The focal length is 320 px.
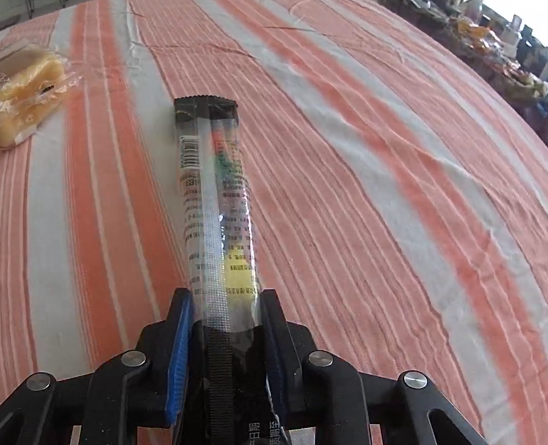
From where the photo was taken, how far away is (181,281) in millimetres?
139

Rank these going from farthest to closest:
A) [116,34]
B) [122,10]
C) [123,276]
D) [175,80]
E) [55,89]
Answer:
[122,10] → [116,34] → [175,80] → [55,89] → [123,276]

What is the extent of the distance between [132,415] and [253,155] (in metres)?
0.157

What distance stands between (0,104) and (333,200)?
21.6 centimetres

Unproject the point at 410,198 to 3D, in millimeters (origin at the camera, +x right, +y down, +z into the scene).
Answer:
(88, -15, 189)

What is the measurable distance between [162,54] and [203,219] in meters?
0.201

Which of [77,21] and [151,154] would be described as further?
[77,21]

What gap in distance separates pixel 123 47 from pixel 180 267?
0.791 ft

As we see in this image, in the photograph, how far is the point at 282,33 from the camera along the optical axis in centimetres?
29.6

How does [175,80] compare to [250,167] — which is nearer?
[250,167]

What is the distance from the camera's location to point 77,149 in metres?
0.171

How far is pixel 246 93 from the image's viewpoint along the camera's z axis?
0.223 meters

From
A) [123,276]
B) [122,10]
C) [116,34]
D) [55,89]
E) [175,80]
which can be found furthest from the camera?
[122,10]

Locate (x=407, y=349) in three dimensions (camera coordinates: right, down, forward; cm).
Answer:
(6.7, 6.1, 13.7)

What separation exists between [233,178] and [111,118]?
117mm

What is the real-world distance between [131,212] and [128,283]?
0.133 feet

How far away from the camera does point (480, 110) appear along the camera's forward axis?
0.285 meters

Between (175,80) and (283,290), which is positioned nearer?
(283,290)

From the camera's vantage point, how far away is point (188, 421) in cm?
8.2

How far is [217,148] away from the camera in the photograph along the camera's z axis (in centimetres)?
15.2

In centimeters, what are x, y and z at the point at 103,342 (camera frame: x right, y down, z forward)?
(-7.2, 5.3, 11.6)

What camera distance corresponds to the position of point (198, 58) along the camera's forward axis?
0.245 metres

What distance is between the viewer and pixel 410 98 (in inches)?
10.23
